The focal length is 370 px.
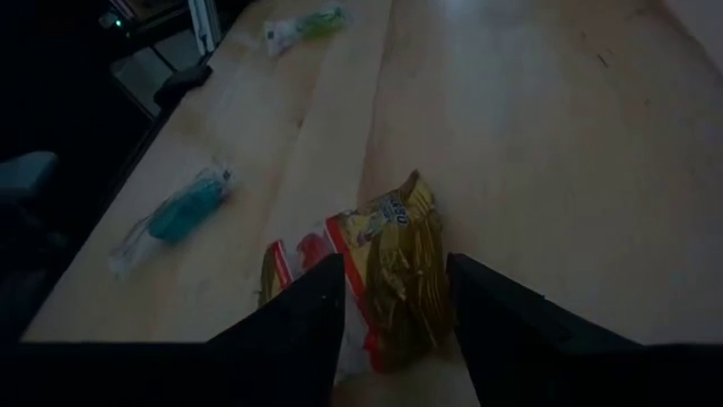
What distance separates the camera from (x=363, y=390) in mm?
110

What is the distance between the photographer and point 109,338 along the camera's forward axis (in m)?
0.169

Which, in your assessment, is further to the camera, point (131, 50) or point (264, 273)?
point (131, 50)

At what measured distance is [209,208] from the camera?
198 millimetres

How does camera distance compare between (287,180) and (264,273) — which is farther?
(287,180)

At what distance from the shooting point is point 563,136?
13.7 cm

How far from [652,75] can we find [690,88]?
14mm

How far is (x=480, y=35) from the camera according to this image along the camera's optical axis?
197 mm

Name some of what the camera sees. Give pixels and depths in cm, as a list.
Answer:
- flat orange-red-yellow candy packet (384, 266): 11.7 cm

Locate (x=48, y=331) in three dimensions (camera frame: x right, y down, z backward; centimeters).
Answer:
(-16.8, 6.7, -19.2)

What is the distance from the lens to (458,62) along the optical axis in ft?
0.625

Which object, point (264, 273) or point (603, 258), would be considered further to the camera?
point (264, 273)

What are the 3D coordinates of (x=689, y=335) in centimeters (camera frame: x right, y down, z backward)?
(7.8, 3.1, -8.7)

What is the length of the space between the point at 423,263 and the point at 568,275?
0.042 meters

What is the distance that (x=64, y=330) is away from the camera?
186 mm

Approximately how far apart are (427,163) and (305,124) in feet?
0.289

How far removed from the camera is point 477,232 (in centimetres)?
12.7

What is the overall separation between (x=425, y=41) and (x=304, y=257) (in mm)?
152
